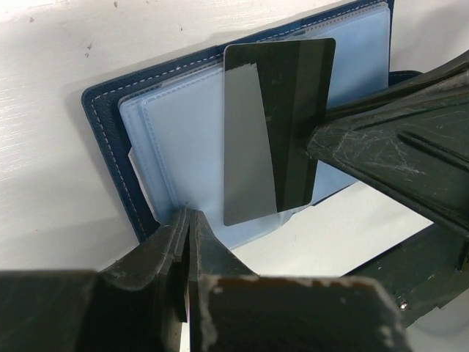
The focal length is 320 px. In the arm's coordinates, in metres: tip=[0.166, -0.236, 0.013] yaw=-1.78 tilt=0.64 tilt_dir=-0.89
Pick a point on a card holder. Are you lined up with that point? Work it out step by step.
Card holder: pixel (130, 92)
Spot straight below the gripper: (184, 208)
Offset right in the picture ≈ -0.022 m
Offset up in the picture ≈ 0.058 m
Picture right, in the arm's axes = (cos(yaw), sin(yaw)) = (cos(-1.78), sin(-1.78)) = (-0.208, -0.978)
Picture up, in the arm's axes = (-sin(yaw), cos(yaw)) = (0.978, -0.208)
Move = offset right * picture right + offset up * picture up = -0.022 * (-0.208, -0.978) + 0.058 * (0.978, -0.208) = (0.061, 0.009) m
Target = tip + move = (0.166, -0.236) + (0.061, 0.009) = (0.227, -0.227) m
Length of the move = sqrt(0.061^2 + 0.009^2) = 0.062 m
Lined up (within 0.02 m)? 0.062 >= 0.02, so no
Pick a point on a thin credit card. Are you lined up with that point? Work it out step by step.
Thin credit card: pixel (278, 71)
Spot straight below the gripper: (184, 208)
Offset right in the picture ≈ 0.041 m
Offset up in the picture ≈ 0.063 m
Picture right, in the arm's axes = (cos(yaw), sin(yaw)) = (cos(-1.78), sin(-1.78)) = (-0.208, -0.978)
Picture up, in the arm's axes = (-sin(yaw), cos(yaw)) = (0.978, -0.208)
Move = offset right * picture right + offset up * picture up = 0.041 * (-0.208, -0.978) + 0.063 * (0.978, -0.208) = (0.053, -0.053) m
Target = tip + move = (0.166, -0.236) + (0.053, -0.053) = (0.219, -0.289) m
Length of the move = sqrt(0.053^2 + (-0.053)^2) = 0.075 m
Lined up (within 0.02 m)? 0.075 >= 0.02, so no
